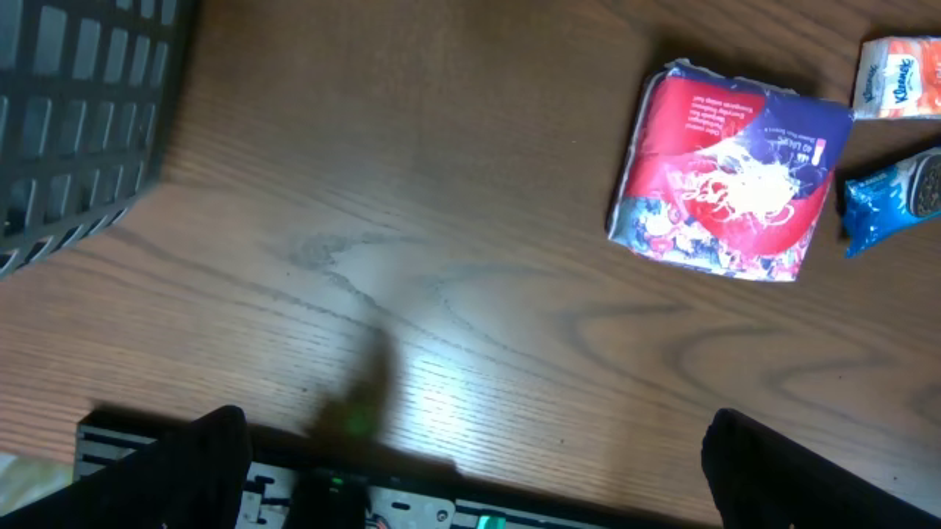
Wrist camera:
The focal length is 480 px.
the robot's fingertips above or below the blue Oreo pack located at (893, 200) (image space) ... below
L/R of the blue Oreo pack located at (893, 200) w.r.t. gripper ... right
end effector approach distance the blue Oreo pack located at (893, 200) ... 26.4 cm
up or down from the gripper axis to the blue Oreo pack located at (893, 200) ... down
